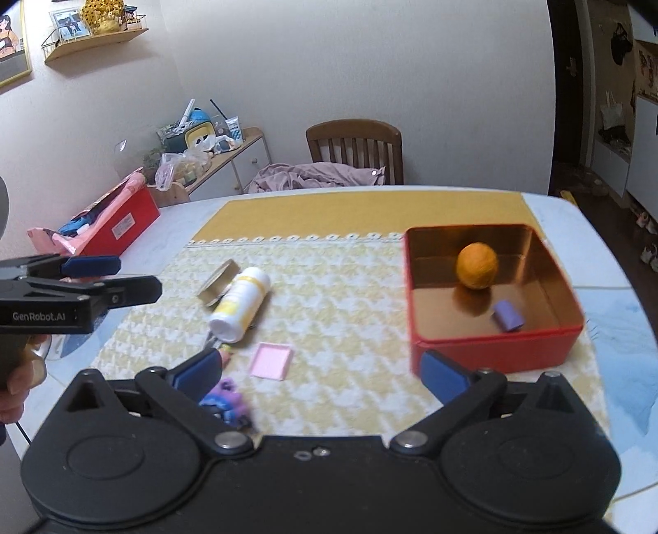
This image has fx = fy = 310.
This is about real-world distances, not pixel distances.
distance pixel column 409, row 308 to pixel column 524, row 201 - 0.41 m
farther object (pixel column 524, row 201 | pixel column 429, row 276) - Pixel column 524, row 201
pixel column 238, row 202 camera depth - 0.71 m
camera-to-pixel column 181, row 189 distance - 0.80 m
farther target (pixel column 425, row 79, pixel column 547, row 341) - Pixel column 425, row 79
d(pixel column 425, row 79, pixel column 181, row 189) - 0.96 m
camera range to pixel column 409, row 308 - 0.28 m
